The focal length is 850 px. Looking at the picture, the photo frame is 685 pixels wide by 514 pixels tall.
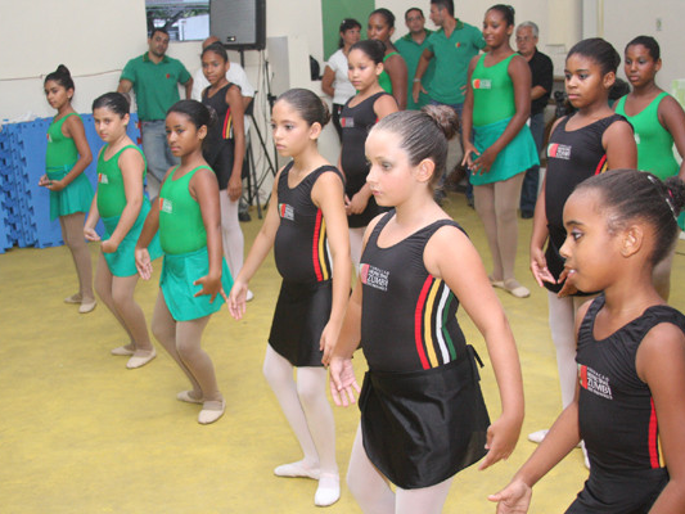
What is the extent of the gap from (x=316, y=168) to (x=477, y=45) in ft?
18.8

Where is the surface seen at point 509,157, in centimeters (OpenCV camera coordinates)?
(106, -63, 537)

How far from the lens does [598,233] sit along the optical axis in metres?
1.73

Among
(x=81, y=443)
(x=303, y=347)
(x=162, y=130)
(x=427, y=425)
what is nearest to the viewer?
(x=427, y=425)

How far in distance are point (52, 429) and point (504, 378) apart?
2.70 m

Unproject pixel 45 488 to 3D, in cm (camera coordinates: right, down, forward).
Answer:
(-118, 93, 339)

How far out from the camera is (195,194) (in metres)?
3.67

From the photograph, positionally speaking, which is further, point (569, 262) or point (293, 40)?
point (293, 40)

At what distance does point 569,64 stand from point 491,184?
7.57 ft

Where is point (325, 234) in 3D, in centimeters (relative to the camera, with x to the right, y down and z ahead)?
(-6, -8, 303)

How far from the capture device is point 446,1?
8.16 meters

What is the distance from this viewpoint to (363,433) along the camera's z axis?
2297mm

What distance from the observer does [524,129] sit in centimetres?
552

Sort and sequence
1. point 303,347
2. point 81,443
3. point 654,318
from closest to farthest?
point 654,318
point 303,347
point 81,443

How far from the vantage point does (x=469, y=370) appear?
7.20 ft

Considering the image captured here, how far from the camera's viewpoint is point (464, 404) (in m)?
2.15

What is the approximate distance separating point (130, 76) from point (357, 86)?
4.28 metres

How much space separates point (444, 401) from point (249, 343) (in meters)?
2.94

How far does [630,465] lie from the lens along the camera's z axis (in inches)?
68.3

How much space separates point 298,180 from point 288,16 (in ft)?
20.9

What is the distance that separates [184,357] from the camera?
3.77 metres

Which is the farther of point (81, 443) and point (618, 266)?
point (81, 443)
